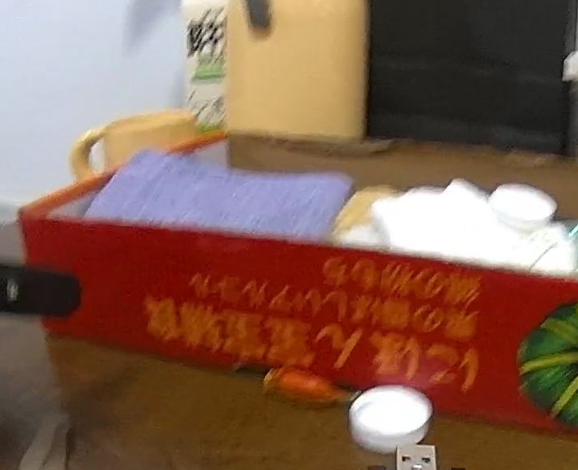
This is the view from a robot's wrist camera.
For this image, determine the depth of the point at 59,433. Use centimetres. 23.1 cm
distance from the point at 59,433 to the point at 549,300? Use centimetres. 20.5 cm
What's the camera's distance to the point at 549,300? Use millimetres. 191 mm
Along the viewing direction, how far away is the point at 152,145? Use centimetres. 53.4 cm
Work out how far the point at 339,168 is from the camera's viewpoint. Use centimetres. 45.4 cm
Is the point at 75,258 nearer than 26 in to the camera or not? yes
